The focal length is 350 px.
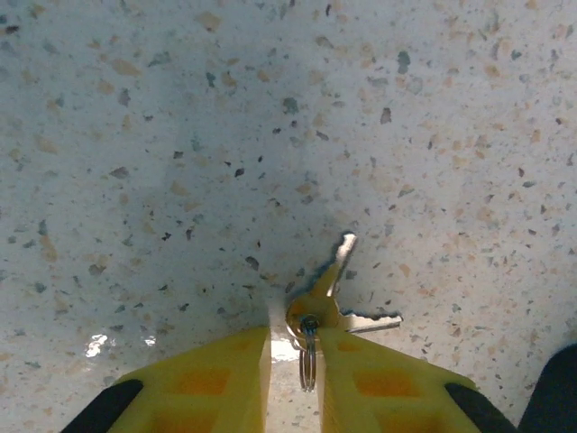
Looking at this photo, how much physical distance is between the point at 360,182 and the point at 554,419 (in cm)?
10.4

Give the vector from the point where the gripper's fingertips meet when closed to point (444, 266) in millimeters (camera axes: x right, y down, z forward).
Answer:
(41, -21, 2)

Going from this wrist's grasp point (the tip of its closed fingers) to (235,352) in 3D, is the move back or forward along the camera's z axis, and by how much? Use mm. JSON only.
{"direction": "back", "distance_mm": 18}

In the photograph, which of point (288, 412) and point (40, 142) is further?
point (288, 412)

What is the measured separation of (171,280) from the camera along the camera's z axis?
0.276 ft

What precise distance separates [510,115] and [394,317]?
6.0 cm

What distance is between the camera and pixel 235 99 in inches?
2.92

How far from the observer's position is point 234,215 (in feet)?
0.268

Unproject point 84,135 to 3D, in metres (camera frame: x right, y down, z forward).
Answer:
(-0.042, -0.017, 0.072)

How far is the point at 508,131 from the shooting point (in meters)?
0.086

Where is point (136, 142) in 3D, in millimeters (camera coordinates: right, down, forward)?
(-32, -16, 74)

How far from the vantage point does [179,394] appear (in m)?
0.061

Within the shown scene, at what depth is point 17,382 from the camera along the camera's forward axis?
0.282ft

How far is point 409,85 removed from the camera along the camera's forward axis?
7.9 centimetres

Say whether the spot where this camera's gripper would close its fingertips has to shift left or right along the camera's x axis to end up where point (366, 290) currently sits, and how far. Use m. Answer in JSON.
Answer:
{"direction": "right", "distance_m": 0.019}

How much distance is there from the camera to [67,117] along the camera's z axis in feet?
0.230

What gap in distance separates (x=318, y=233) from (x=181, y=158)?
36 millimetres

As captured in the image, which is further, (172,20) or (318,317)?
(318,317)

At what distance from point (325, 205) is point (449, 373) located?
0.043 metres

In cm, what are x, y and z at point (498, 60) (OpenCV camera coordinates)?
(4.8, -3.6, 8.0)

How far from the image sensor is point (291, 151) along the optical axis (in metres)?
0.079

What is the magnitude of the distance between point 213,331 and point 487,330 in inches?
3.16

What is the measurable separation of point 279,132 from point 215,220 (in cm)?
2.5

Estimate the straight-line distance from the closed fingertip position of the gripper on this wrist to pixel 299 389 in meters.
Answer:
0.017

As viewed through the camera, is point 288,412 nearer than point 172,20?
No
